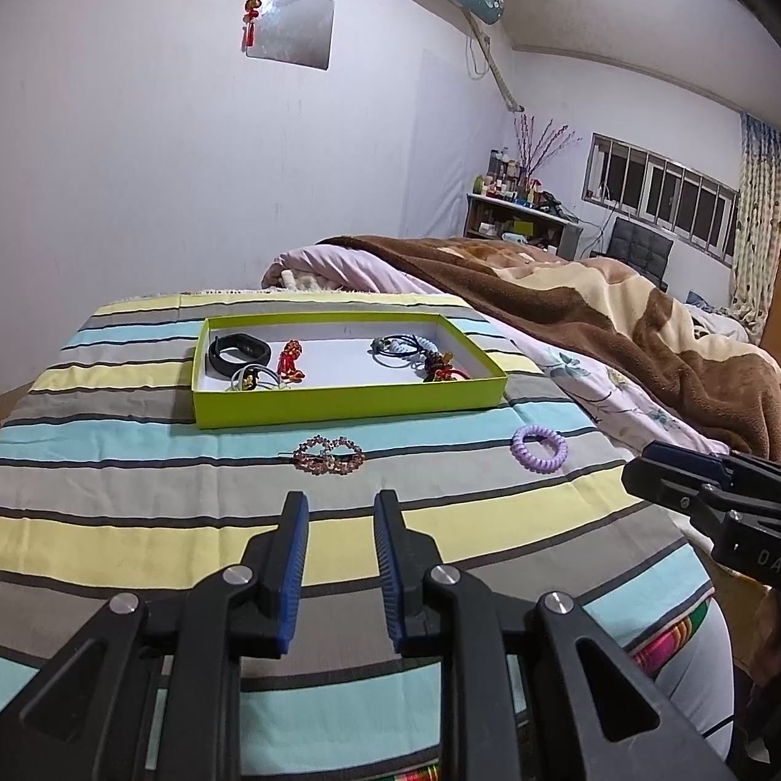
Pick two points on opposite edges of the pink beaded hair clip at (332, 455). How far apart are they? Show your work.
Physical size ≈ 5.2 cm
Endpoints: (292, 455), (363, 455)
Apparent size = 363 - 292 = 71 px
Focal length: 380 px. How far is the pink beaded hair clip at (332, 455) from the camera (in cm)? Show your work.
Depth = focal length × physical size / apparent size = 380 × 5.2 / 71 = 27.8 cm
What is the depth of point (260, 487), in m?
0.24
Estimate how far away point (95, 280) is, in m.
1.05
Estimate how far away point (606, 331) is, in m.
0.66
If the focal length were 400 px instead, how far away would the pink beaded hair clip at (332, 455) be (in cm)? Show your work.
Depth = focal length × physical size / apparent size = 400 × 5.2 / 71 = 29.3 cm
